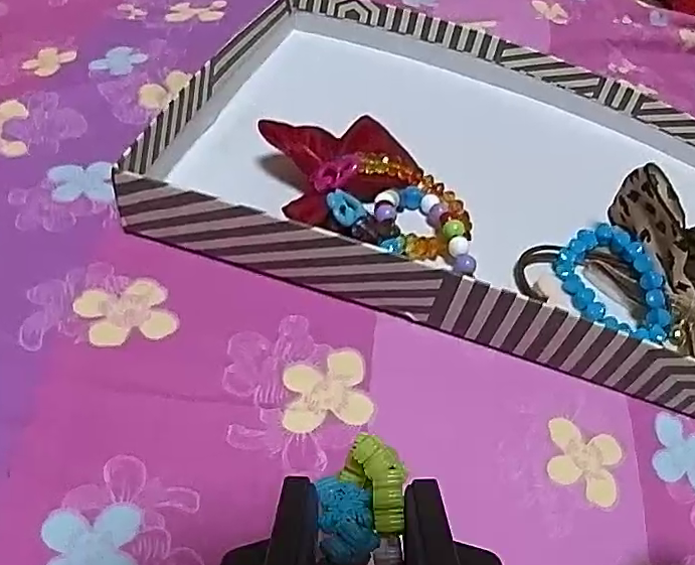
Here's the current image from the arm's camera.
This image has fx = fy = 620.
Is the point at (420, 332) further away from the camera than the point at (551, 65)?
Nope.
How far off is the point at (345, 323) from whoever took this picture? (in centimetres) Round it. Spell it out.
Twenty-six centimetres.
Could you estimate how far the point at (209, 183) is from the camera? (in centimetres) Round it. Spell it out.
Thirty centimetres.
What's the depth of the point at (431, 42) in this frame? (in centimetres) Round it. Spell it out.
Forty centimetres.
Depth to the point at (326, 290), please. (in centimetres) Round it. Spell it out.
Twenty-six centimetres.
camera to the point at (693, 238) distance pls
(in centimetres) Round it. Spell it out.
Thirty centimetres.
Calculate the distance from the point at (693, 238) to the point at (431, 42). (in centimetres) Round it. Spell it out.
Twenty-one centimetres.
